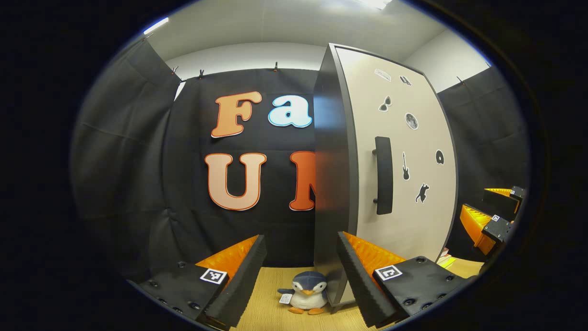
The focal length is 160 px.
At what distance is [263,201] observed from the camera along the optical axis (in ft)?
2.306

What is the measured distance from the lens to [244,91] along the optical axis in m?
0.820

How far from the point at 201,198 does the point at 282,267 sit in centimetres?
61.3

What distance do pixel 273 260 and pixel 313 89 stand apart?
3.918 ft

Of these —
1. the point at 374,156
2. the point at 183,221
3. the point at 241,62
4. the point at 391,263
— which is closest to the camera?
the point at 391,263

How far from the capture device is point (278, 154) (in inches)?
28.77

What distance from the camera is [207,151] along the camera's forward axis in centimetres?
72.9

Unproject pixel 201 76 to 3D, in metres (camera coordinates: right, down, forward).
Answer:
(-0.664, -0.721, 0.765)

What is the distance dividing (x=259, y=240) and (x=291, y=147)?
2.150 ft

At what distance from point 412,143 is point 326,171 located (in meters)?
0.264

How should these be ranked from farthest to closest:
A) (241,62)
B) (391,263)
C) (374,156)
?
(241,62) > (374,156) > (391,263)

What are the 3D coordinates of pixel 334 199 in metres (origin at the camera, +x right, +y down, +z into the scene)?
(0.099, 0.095, 0.356)

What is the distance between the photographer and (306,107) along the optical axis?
841 millimetres

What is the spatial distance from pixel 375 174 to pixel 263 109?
0.746 metres

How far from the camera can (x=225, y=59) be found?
2.648ft

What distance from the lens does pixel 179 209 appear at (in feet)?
2.148

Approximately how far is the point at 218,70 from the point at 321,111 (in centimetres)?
95.8

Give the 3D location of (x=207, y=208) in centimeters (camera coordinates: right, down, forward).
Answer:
(-46.7, 26.3, 70.4)

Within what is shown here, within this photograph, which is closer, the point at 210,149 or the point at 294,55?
the point at 210,149

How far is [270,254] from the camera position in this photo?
26.90 inches

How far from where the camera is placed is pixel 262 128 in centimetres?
77.6

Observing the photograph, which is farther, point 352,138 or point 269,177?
point 269,177

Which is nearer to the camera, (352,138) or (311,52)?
(352,138)
